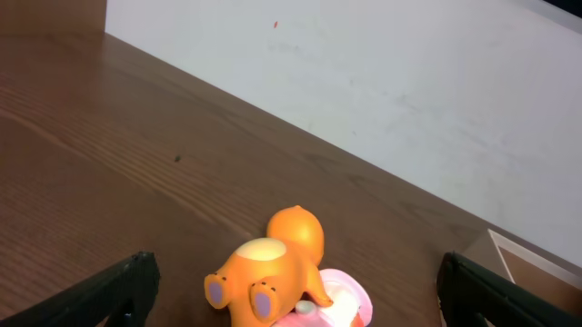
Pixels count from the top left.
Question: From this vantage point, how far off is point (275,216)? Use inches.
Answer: 11.9in.

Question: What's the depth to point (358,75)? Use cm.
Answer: 55.6cm.

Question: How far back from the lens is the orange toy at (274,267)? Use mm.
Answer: 217mm.

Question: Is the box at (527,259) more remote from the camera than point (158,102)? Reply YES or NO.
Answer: NO.

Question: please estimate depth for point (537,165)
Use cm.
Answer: 55.1cm.

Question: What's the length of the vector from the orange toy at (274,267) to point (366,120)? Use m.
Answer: 0.439m.

